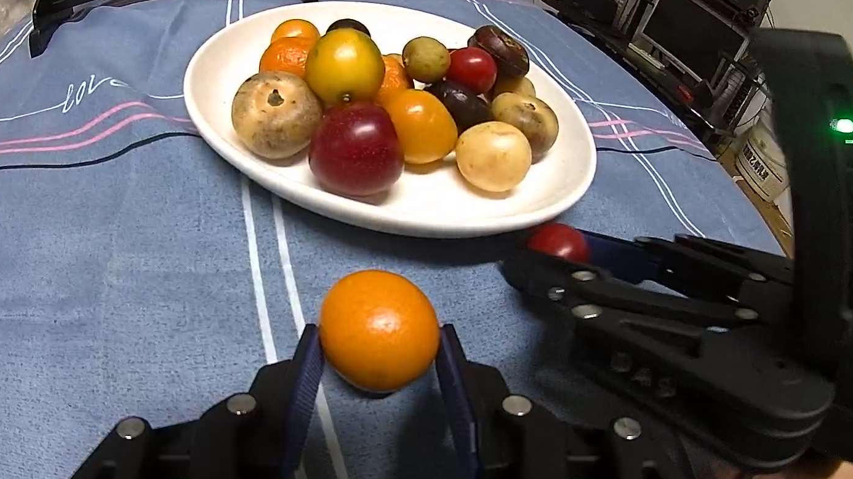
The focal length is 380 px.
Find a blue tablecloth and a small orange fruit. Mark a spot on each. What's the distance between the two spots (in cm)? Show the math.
Blue tablecloth: at (70, 278), depth ≈ 12.3 cm
Small orange fruit: at (379, 330), depth ≈ 10.2 cm
Difference in the image plane ≈ 13.3 cm
Depth difference = 12.3 - 10.2 = 2.1 cm
Distance = sqrt(difference in the image plane^2 + depth difference^2) = sqrt(13.3^2 + 2.1^2) = 13.5 cm
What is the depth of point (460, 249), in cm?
17.3
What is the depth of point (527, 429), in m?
0.07
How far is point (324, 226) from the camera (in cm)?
16.4
